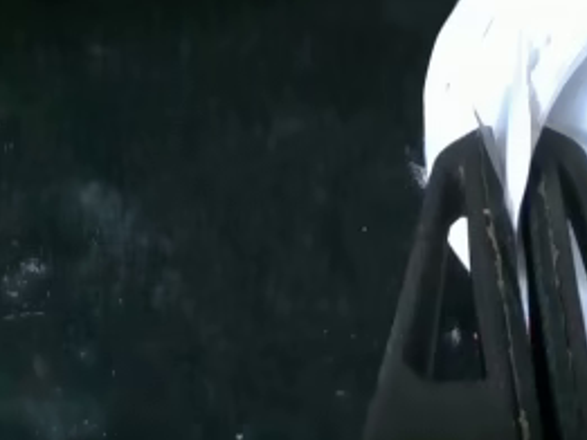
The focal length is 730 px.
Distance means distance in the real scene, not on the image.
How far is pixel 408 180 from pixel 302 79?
2.7cm

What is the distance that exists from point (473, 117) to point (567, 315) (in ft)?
0.136

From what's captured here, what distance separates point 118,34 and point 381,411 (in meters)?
0.088

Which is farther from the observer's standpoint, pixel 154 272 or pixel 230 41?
pixel 154 272

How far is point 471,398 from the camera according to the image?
74mm

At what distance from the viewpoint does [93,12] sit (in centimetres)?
13.3

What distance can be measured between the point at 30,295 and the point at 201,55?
0.209 feet

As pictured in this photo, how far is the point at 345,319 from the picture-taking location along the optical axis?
15.4 centimetres

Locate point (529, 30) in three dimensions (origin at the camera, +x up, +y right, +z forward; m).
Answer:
(0.030, 0.037, 0.108)

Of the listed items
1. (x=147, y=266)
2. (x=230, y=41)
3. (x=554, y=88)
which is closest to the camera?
(x=554, y=88)

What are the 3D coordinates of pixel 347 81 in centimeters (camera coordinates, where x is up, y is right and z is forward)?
(2.5, 1.0, 13.1)

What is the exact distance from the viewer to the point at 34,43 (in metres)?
0.138

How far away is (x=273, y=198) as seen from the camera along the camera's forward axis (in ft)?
0.472

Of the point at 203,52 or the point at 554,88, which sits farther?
the point at 203,52

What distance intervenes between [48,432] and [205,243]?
0.201 feet

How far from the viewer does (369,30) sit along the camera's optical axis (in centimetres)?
12.6

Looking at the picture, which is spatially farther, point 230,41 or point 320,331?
point 320,331

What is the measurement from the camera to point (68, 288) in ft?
0.523

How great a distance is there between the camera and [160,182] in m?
0.146

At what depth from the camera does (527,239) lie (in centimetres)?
9.5

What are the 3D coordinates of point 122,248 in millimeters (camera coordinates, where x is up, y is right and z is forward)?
(-5, -32, 154)

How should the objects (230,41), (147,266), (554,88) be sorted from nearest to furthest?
(554,88) → (230,41) → (147,266)

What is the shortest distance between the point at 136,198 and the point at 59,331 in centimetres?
3.6
